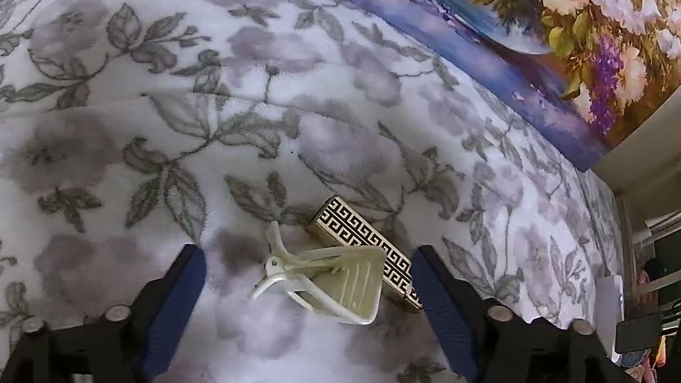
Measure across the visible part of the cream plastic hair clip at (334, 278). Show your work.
Physical span ≈ 4.6 cm
Edge pixels: (266, 261), (381, 290)
Span in the image = √((381 − 266)² + (290 − 261)²) = 119 px
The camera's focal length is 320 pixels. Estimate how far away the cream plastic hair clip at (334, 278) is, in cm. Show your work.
Depth = focal length × physical span / span in the image = 320 × 4.6 / 119 = 12.4 cm
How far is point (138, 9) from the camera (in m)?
0.188
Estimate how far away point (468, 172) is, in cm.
22.7
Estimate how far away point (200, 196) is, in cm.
15.2
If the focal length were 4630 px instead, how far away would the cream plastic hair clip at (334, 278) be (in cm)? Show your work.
Depth = focal length × physical span / span in the image = 4630 × 4.6 / 119 = 179.0 cm
